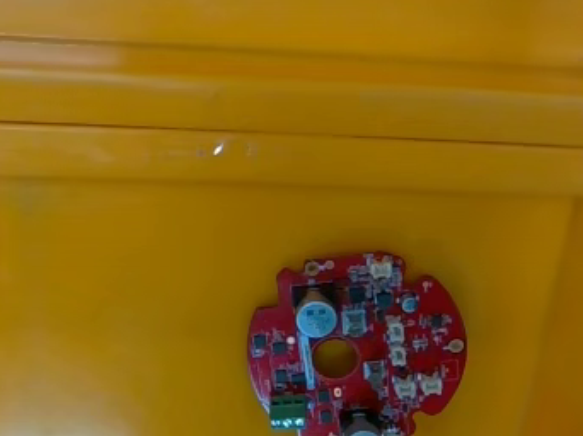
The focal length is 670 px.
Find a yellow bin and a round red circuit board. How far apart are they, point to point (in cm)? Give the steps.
Yellow bin: pixel (70, 77), depth ≈ 18.6 cm
Round red circuit board: pixel (398, 349), depth ≈ 27.6 cm
Offset in the image plane ≈ 14.6 cm
Depth offset = 27.6 - 18.6 = 9.0 cm
Straight-line distance = sqrt(offset in the image plane^2 + depth offset^2) = sqrt(14.6^2 + 9.0^2) = 17.2 cm
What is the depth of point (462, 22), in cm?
24.8
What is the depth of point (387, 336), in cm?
27.6
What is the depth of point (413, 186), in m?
0.201
